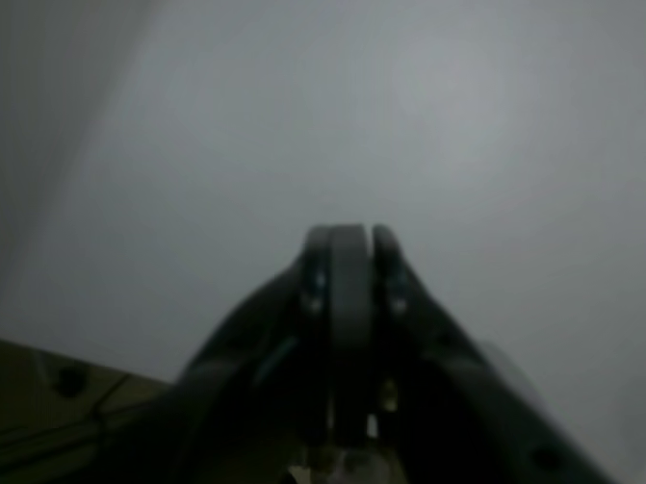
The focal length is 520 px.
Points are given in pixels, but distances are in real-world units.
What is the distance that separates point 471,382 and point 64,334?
230 millimetres

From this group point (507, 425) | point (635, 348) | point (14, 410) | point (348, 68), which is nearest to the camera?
point (507, 425)

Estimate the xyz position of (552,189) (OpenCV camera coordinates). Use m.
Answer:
(0.076, -0.017, 0.171)

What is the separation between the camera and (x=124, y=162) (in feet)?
0.808

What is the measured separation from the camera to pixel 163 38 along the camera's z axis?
0.244 meters

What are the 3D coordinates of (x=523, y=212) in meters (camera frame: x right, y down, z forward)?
(0.067, -0.010, 0.174)

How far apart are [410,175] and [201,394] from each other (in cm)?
13.8

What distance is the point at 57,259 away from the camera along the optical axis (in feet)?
0.843

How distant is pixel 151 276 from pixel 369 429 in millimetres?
160

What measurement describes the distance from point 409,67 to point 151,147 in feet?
0.390

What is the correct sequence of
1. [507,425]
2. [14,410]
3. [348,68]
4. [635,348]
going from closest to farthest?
[507,425], [635,348], [348,68], [14,410]

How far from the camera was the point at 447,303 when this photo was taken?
182mm

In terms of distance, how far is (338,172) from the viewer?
205mm

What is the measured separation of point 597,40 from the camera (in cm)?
17.0

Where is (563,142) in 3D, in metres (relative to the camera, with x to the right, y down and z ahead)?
(0.079, -0.032, 0.171)

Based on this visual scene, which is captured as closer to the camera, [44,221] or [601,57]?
[601,57]

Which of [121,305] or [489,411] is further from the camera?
[121,305]

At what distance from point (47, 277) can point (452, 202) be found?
196 mm

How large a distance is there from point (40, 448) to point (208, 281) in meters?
0.392

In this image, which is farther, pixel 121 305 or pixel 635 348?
pixel 121 305

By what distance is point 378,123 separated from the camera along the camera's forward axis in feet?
0.657

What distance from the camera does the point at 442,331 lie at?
0.086 metres

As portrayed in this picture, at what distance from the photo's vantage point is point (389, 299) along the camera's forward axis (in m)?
0.094
